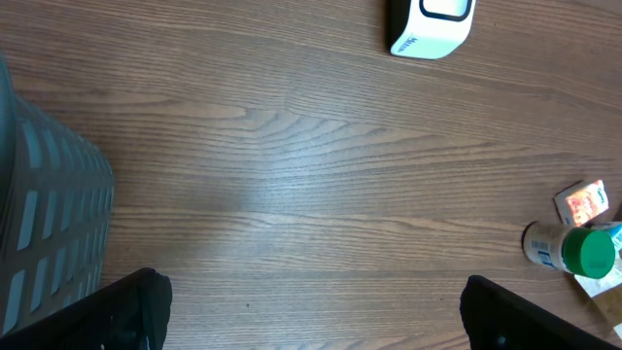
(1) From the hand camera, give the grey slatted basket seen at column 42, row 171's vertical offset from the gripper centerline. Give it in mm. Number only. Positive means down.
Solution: -6
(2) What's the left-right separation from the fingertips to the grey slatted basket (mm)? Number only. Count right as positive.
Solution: -132
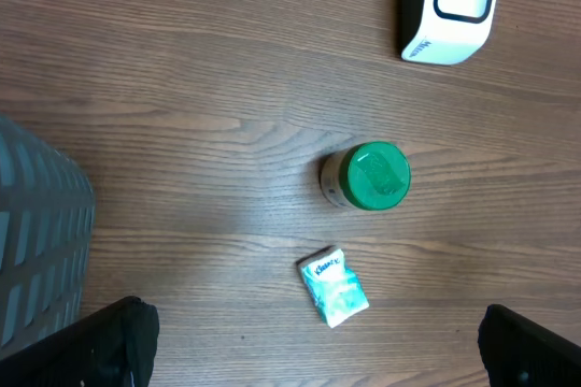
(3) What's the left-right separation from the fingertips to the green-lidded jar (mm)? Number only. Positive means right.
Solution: 49
